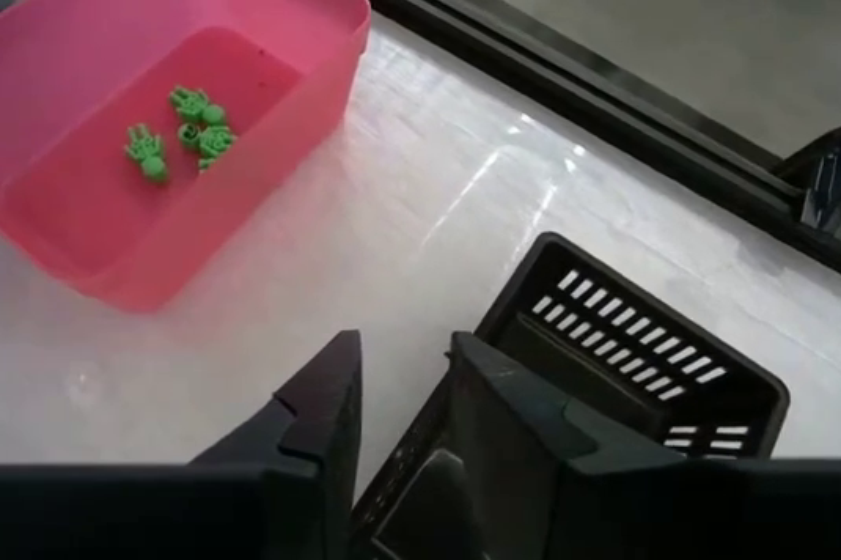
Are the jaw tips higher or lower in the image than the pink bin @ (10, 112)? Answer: In the image, the jaw tips appear lower than the pink bin @ (10, 112).
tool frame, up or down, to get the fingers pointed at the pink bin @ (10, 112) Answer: Move the gripper up.
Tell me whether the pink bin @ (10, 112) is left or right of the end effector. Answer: Left, as far as I can tell.
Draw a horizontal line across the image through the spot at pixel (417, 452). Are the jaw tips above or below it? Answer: In the image, the jaw tips are above the spot at pixel (417, 452).
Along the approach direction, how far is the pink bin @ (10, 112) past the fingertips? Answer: Around 158 millimetres forward.
